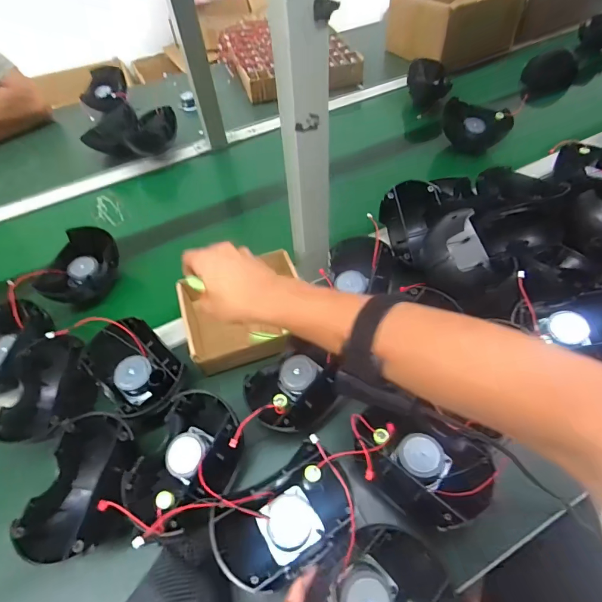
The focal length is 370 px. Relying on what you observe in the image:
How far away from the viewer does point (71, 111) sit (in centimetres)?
94.6

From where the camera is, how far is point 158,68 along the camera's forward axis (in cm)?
191.6

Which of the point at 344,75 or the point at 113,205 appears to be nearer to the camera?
the point at 113,205

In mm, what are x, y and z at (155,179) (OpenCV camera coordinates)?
(-346, -291, 876)

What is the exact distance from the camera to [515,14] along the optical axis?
934 millimetres

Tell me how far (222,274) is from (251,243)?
64.9 centimetres

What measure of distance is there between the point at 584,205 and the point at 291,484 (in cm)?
56.3

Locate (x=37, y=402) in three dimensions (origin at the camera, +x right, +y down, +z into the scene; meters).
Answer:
(-0.334, 0.128, 0.465)

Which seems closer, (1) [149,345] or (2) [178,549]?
(2) [178,549]

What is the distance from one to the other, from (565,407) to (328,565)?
25.1 centimetres

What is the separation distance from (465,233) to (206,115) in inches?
22.71

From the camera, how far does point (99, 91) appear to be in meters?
0.93

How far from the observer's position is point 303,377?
43.3 cm

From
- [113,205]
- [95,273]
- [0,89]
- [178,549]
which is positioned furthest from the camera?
[0,89]

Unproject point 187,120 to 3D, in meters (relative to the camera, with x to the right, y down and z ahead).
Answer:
(-0.296, -0.470, 0.957)

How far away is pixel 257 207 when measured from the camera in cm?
94.7

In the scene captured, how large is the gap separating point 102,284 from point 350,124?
0.95 meters

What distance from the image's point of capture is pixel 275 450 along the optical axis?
1.531 ft

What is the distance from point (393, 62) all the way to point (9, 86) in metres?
1.00

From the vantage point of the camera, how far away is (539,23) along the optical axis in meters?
1.10

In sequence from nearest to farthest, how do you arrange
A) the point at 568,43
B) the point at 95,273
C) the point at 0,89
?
the point at 95,273
the point at 0,89
the point at 568,43

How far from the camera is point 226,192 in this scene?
92.8 cm

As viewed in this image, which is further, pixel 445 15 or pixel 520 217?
pixel 445 15
